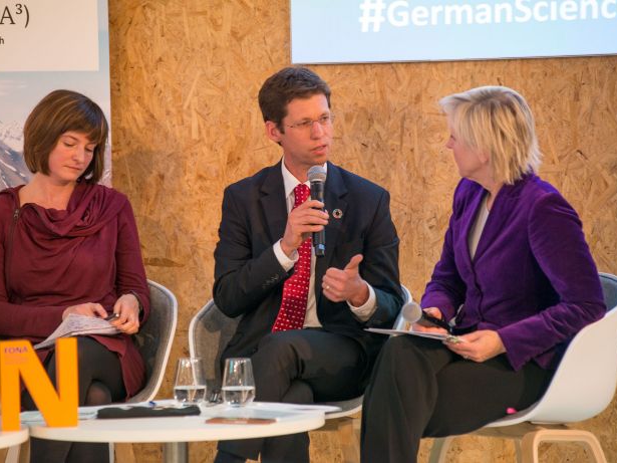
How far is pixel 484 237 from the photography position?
5.76 meters

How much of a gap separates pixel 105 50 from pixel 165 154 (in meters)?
0.55

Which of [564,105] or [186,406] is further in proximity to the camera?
[564,105]

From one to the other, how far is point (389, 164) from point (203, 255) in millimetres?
944

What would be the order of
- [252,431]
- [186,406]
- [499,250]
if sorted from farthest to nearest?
[499,250] → [186,406] → [252,431]

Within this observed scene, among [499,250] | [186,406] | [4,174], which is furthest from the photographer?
[4,174]

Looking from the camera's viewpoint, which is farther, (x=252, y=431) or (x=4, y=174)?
(x=4, y=174)

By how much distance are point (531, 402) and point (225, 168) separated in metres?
3.03

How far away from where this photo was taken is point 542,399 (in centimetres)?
525

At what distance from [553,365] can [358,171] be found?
8.68 ft

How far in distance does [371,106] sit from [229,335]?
159 cm

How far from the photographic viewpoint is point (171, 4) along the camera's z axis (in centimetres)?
819

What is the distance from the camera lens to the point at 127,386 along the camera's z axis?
6.35 meters

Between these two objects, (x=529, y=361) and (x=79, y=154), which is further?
(x=79, y=154)

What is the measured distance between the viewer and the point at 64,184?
22.9 ft

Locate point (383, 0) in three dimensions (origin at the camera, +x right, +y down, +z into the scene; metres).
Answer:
(0.31, -0.96, 7.81)

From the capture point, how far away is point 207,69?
8.16m

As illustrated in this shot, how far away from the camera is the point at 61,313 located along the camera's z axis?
639 centimetres

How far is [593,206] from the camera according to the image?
771cm

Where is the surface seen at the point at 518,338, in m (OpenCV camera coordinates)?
(0.59, 0.30, 5.27)

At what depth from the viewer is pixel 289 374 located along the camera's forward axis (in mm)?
5695

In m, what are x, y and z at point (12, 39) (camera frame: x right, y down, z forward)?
(-1.27, -0.82, 8.00)

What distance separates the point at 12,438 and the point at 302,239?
2.30 meters
